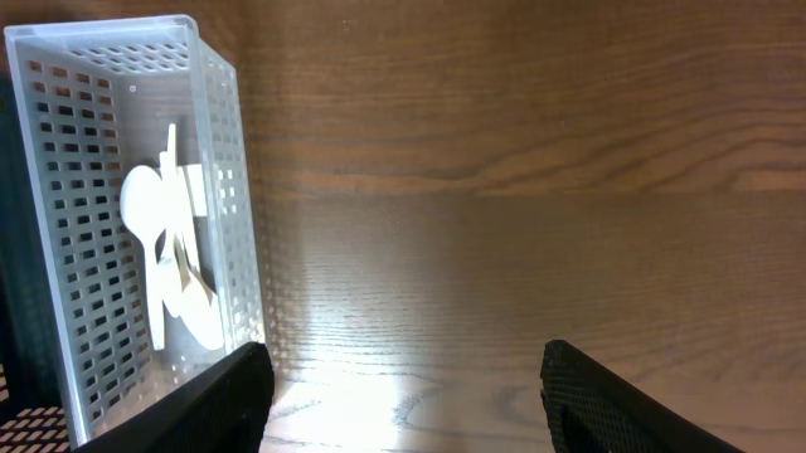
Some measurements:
In the photo, the white basket located at (76,189) is found to the left of the gripper.
From the lens, the white basket located at (76,189) is about 30 cm away.
